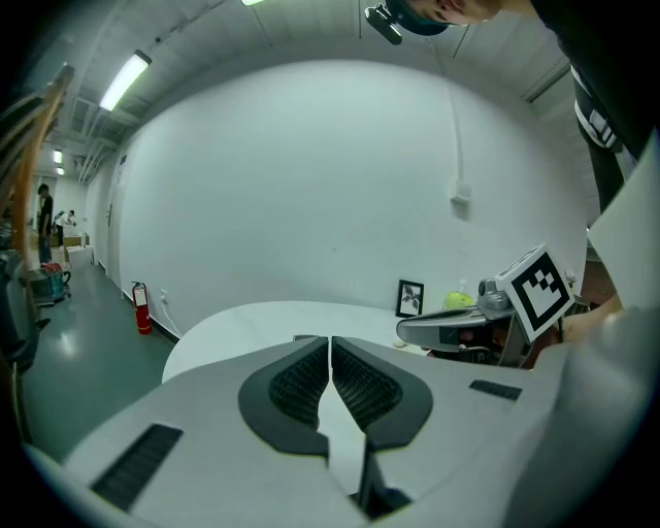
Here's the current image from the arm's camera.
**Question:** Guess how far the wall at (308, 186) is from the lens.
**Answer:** 66.7cm.

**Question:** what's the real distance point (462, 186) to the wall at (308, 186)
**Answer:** 70.4cm.

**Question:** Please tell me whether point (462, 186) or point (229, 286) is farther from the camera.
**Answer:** Point (229, 286).

